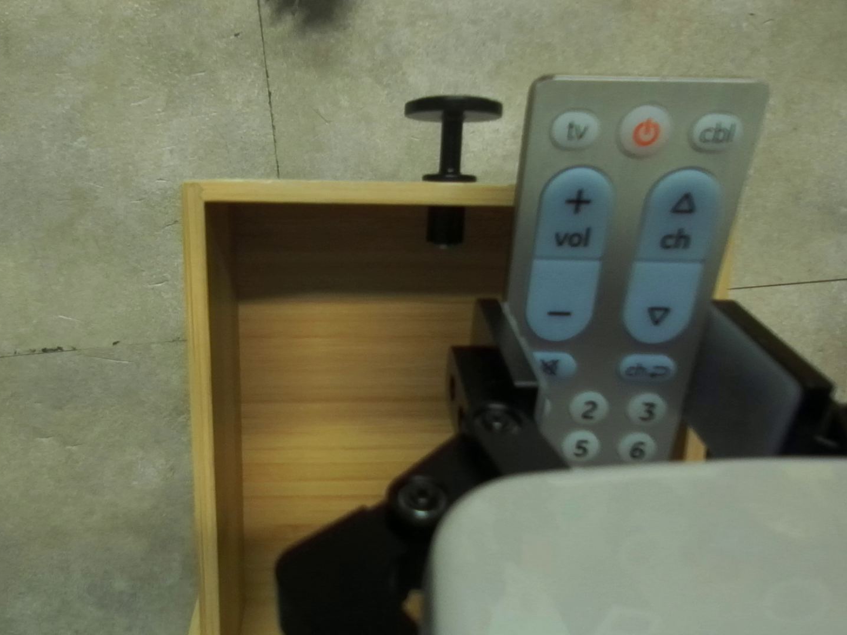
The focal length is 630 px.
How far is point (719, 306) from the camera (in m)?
0.15
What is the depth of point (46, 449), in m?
0.34
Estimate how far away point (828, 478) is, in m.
0.08
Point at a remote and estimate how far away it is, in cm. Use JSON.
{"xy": [637, 149], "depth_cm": 13.2}
